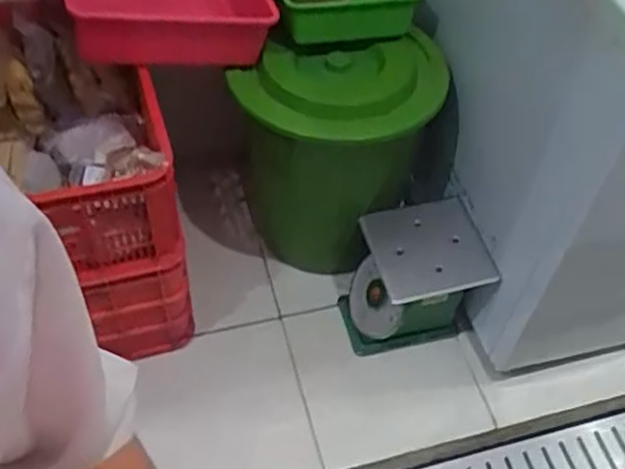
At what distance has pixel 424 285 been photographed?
1.411 m

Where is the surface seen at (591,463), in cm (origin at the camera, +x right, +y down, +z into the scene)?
(59.2, 48.6, 144.9)

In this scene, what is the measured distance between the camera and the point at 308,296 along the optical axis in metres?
1.596

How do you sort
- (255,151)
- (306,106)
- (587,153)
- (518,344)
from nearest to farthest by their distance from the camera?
(587,153), (306,106), (255,151), (518,344)

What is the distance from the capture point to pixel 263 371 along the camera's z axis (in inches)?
61.39

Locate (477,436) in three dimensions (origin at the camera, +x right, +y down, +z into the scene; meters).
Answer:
(0.355, 0.434, 1.480)

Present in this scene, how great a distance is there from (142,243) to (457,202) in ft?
2.017

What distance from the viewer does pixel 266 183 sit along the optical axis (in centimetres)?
149.4

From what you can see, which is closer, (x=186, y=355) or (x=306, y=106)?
(x=306, y=106)

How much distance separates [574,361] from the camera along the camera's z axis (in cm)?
157.8

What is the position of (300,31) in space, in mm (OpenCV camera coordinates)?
(-21, -369, 1278)

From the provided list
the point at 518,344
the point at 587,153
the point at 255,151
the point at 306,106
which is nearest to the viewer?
the point at 587,153

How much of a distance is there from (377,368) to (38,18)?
3.184 feet

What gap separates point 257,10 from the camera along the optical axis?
118.6 cm

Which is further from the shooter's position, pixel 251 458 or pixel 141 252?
pixel 251 458

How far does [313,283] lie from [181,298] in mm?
339

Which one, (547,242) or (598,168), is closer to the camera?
(598,168)

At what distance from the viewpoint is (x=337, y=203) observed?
4.468 feet

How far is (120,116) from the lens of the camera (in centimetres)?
131.4

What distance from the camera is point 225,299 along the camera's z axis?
5.285 feet

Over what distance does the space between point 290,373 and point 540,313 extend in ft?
1.854

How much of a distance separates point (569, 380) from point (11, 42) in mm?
1317

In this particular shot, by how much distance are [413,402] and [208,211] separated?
64.8cm
